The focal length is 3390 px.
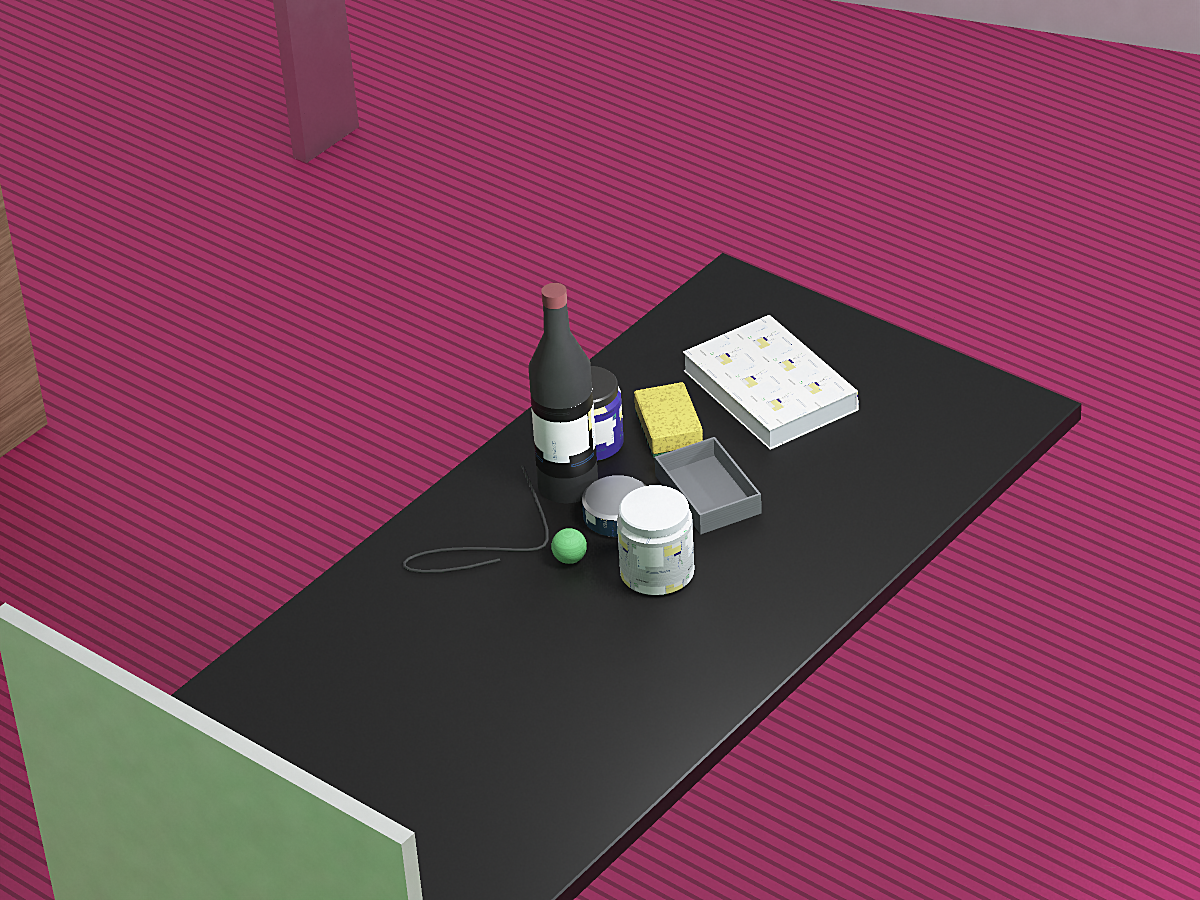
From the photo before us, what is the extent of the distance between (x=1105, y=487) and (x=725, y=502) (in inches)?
61.84

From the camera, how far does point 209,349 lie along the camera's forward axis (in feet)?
19.77

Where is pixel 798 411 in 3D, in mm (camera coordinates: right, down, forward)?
(250, -49, 4279)

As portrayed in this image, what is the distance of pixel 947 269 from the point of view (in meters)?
6.10

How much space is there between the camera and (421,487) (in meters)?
5.70

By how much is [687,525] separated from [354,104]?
2.65 m

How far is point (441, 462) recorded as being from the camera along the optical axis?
5.75 metres

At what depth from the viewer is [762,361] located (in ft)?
14.31

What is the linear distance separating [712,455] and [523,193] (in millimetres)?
2162

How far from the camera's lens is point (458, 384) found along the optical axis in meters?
5.91

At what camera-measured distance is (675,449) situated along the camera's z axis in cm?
426.9

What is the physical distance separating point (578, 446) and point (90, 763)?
77.2 centimetres

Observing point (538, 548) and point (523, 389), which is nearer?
point (538, 548)

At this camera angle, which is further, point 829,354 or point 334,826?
point 829,354

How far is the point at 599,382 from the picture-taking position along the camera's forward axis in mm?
4237

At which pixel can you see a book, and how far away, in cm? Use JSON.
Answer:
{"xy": [770, 381], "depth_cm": 432.9}

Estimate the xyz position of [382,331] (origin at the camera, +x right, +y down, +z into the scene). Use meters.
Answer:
(-0.387, -0.211, 6.040)

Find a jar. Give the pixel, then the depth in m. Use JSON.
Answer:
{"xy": [655, 540], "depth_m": 4.012}

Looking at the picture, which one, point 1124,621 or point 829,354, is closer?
point 829,354
